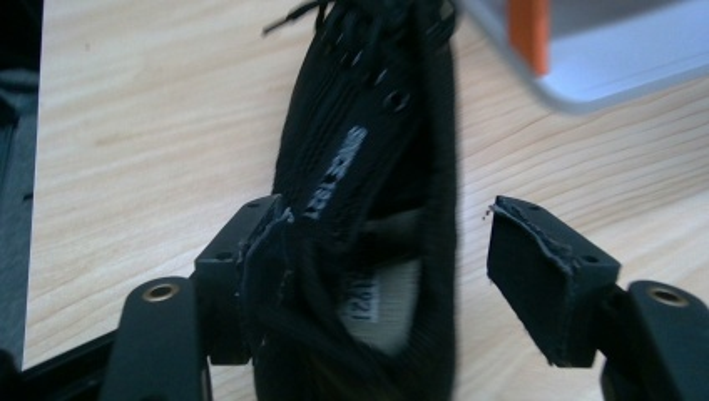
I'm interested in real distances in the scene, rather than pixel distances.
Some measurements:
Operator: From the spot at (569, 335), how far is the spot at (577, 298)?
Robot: 0.9 cm.
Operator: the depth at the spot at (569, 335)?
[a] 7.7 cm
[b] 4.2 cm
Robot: a
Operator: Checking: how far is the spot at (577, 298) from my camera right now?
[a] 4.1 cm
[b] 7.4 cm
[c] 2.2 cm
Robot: b
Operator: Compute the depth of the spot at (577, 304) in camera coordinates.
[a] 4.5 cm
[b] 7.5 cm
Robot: b
